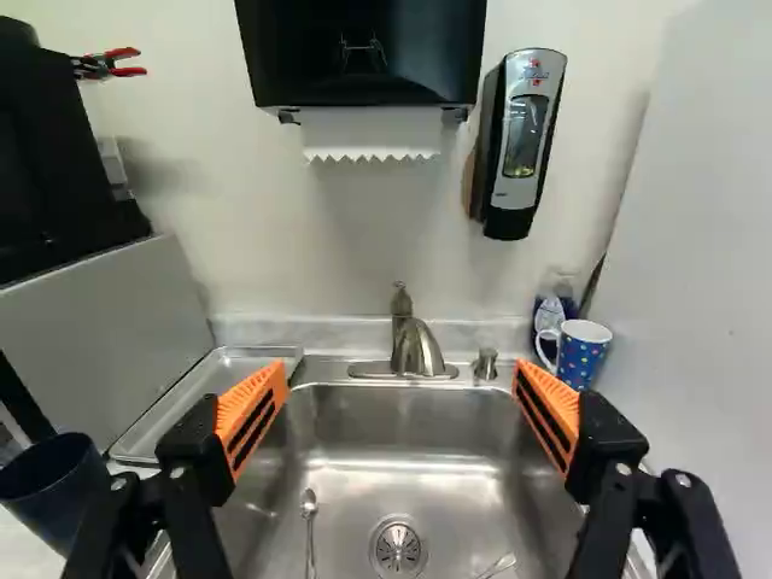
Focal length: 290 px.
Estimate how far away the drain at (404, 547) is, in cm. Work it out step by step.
True size ≈ 10.9 cm
Edges: (369, 547), (426, 547)
Size in the image = 426 − 369 = 57 px
Depth = focal length × true size ÷ size in the image = 290 × 10.9 ÷ 57 = 55.5 cm
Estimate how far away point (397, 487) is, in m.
0.643
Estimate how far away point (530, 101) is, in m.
0.456
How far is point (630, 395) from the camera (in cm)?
51.3
